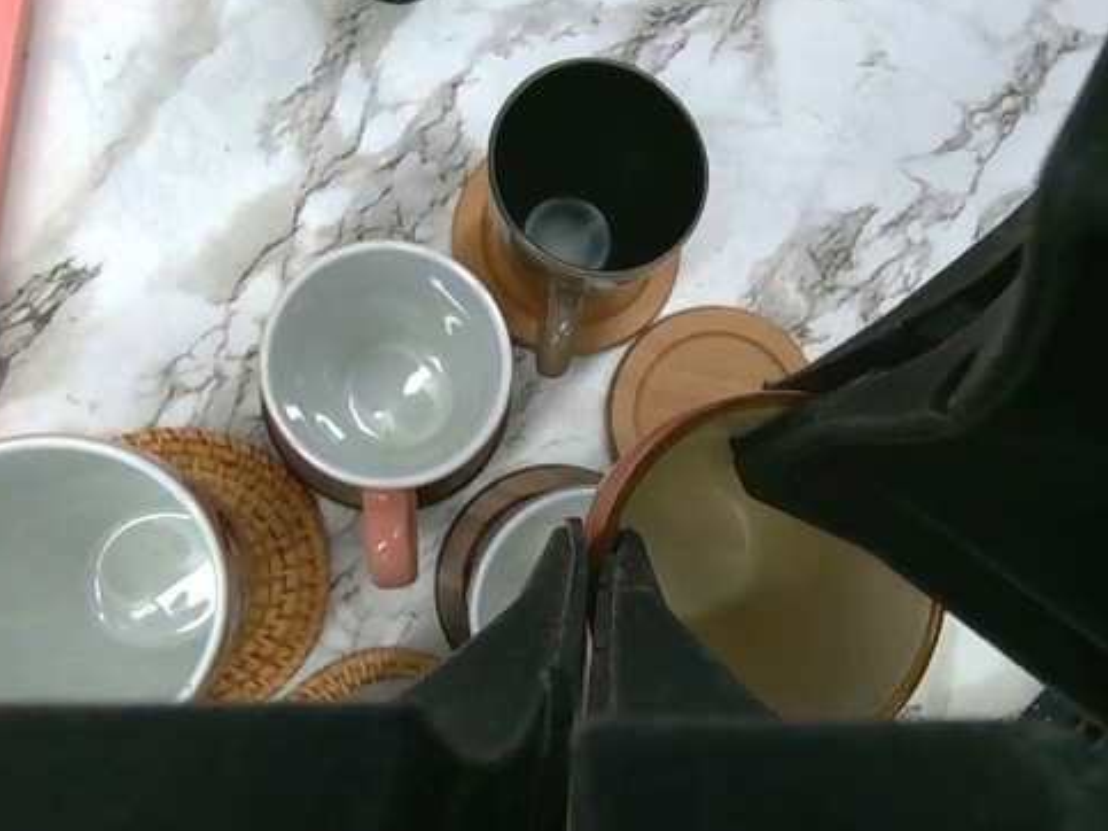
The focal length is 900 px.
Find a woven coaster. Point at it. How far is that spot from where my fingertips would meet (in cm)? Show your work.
Where the fingertips would meet: at (603, 551), depth ≈ 14.9 cm
Woven coaster: at (276, 513), depth ≈ 32.2 cm
Forward = object depth - fingertip depth = 32.2 - 14.9 = 17.3 cm
Right of the fingertips ≈ -12.5 cm
Down from the fingertips ≈ 0.8 cm
Straight-line distance = √(forward² + right² + down²) = √(17.3² + (-12.5)² + 0.8²) = 21.4 cm
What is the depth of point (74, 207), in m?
0.32
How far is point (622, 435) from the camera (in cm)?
35.1
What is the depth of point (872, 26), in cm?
39.8
